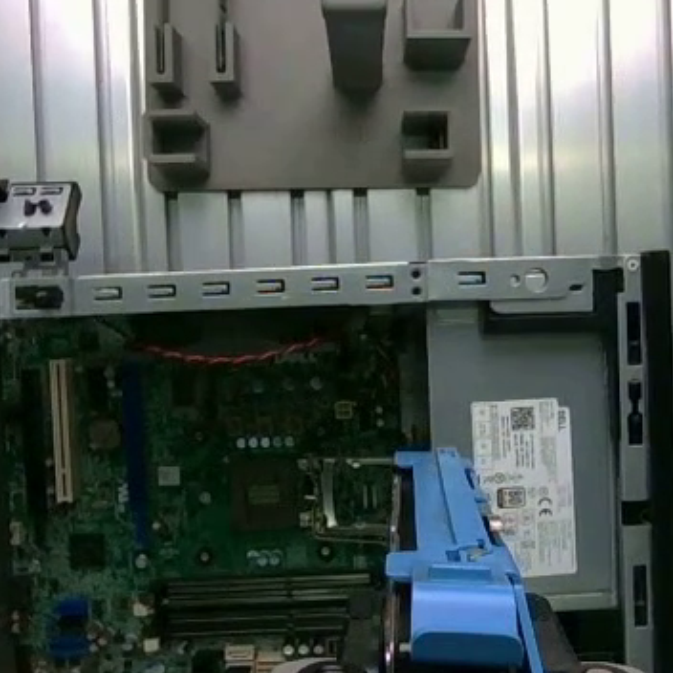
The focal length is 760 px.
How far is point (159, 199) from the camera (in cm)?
47.2
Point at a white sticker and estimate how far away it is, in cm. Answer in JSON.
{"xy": [522, 438], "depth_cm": 32.6}
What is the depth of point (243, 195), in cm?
47.3
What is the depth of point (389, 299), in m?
0.31
